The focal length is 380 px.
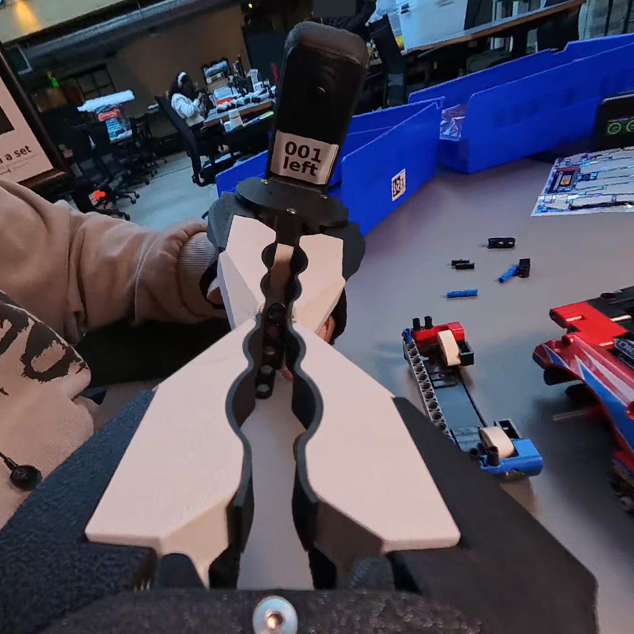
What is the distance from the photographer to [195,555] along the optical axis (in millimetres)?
61

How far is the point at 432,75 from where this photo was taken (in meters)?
3.636

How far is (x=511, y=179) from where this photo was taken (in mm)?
560

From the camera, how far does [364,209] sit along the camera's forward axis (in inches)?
19.28

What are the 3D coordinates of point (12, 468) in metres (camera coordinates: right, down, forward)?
(-0.169, 0.084, 0.185)

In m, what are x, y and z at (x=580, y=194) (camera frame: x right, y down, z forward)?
(0.276, -0.125, 0.458)

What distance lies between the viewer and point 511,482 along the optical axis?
0.632ft

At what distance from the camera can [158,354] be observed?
334mm

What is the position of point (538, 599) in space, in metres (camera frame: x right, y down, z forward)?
(0.032, 0.042, 0.055)

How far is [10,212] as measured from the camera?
1.038ft

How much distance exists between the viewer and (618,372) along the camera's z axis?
0.181 meters

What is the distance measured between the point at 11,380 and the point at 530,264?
418 millimetres

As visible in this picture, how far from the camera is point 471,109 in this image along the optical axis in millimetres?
561

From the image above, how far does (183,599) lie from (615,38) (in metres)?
0.900
